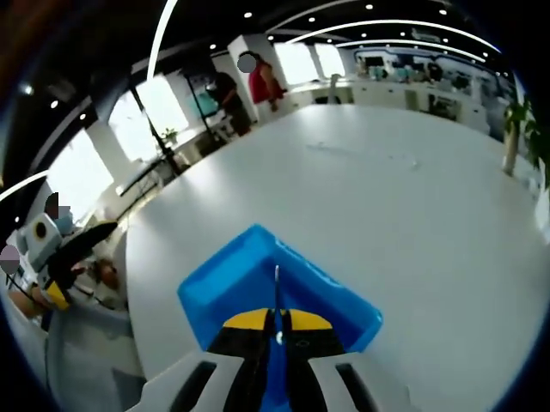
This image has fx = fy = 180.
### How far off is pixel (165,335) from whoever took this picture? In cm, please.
I'd estimate 18.2 centimetres.

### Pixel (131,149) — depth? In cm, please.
Estimated at 266.6 centimetres.

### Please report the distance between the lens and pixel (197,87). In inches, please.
Roughly 53.0 inches from the viewpoint.

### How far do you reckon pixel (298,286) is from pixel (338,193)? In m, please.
It's about 0.173 metres.

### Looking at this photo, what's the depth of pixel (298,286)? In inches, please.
That's 7.4 inches.

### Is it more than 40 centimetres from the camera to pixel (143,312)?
No.

